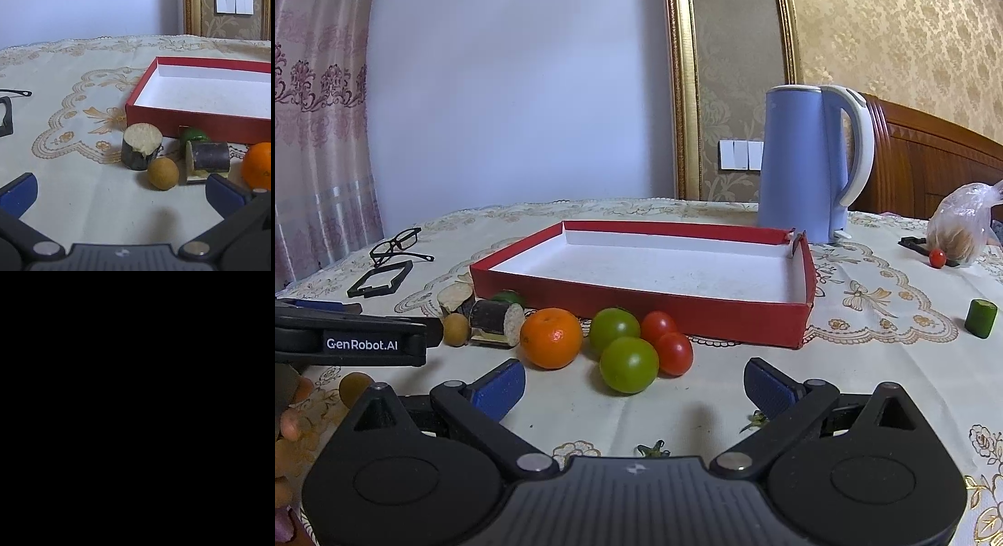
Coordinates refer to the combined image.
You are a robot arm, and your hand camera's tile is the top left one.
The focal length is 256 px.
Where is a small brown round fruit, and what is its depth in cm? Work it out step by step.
Position in the image: (163, 173)
Edges: (157, 157), (168, 189)
Size in the image = √((168 − 157)² + (189 − 157)²) = 34 px
Real size ≈ 2.8 cm
Depth = focal length × real size / size in the image = 256 × 2.8 / 34 = 21.1 cm
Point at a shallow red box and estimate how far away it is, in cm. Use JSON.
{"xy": [249, 125], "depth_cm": 23.2}
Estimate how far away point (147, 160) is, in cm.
21.9
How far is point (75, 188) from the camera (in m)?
0.211
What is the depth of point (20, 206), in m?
0.110
